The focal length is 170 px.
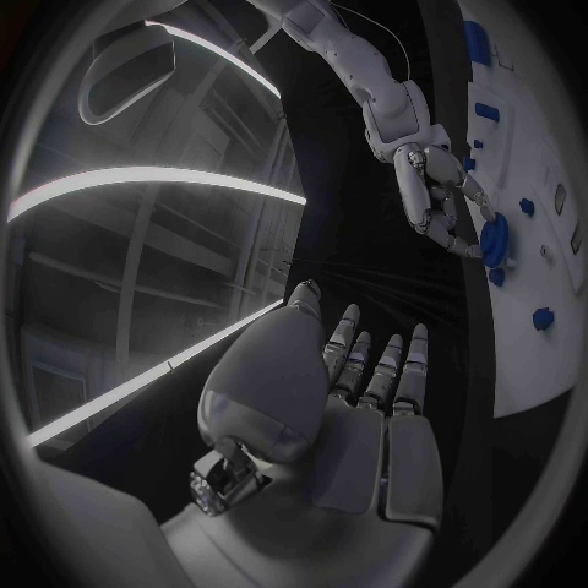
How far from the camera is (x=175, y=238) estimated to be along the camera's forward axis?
1.906 metres

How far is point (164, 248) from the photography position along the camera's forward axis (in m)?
1.792
